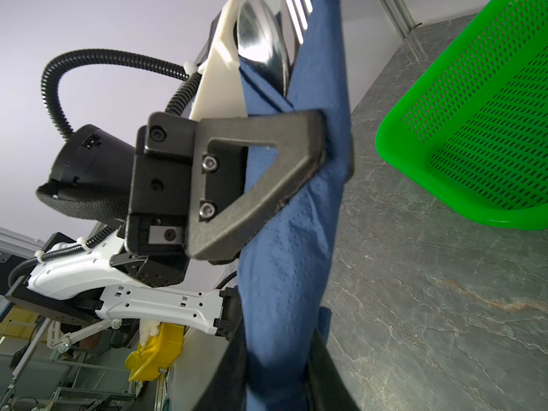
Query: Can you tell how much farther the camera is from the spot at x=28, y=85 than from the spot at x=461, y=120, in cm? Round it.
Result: 8
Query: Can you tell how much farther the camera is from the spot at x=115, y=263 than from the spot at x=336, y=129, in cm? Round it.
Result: 18
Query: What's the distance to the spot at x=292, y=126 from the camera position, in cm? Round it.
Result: 7
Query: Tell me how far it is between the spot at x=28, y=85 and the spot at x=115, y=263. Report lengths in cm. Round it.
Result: 48
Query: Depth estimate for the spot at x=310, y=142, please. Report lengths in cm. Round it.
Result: 6
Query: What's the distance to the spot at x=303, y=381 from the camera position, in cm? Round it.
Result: 7
